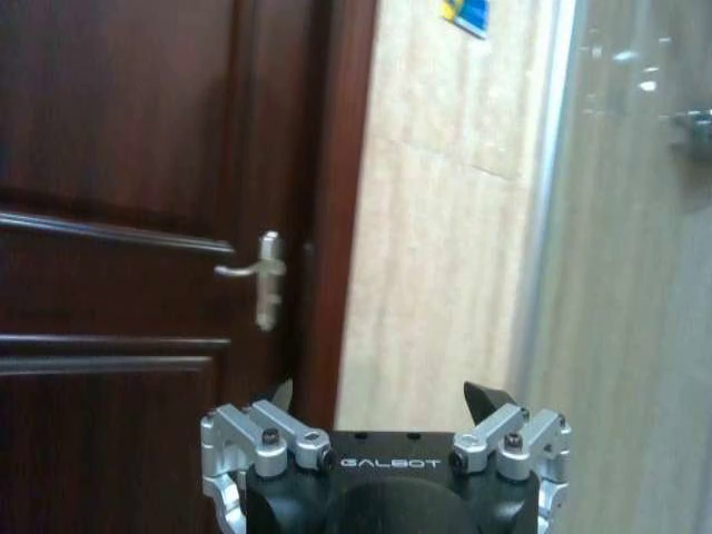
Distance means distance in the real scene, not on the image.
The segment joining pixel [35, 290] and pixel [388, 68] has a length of 0.735 m.
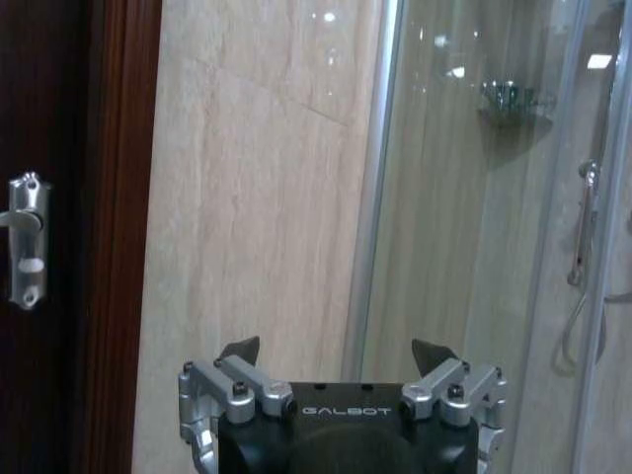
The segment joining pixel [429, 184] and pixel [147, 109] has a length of 0.603 m.
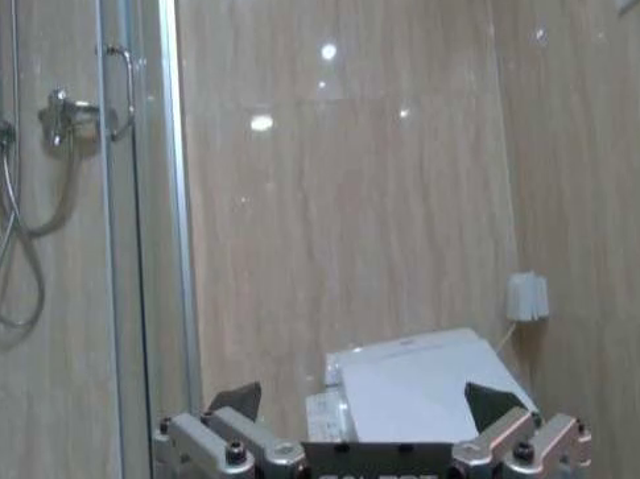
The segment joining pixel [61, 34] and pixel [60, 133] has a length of 0.253 m.
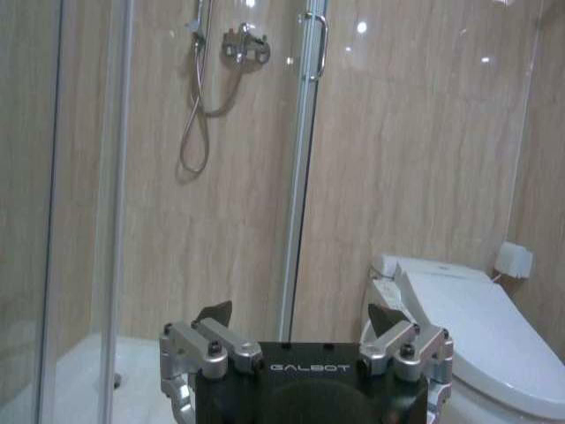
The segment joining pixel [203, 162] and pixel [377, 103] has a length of 0.839 m.
